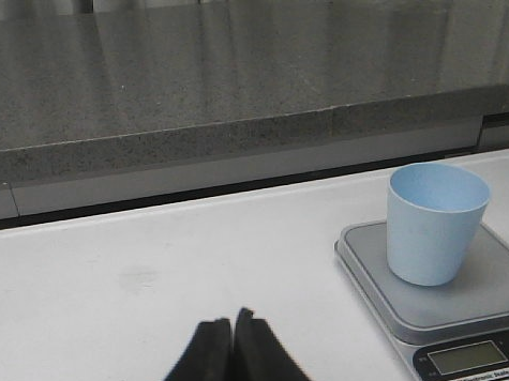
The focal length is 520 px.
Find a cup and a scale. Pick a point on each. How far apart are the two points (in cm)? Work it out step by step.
Cup: pixel (436, 200), depth ≈ 45.2 cm
Scale: pixel (483, 336), depth ≈ 41.7 cm
Offset in the image plane ≈ 11.2 cm
Depth offset = 45.2 - 41.7 = 3.5 cm
Total distance = √(offset in the image plane² + depth offset²) = √(11.2² + 3.5²) = 11.7 cm
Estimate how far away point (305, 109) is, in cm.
61.1
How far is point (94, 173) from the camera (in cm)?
59.9
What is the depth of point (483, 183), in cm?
41.4
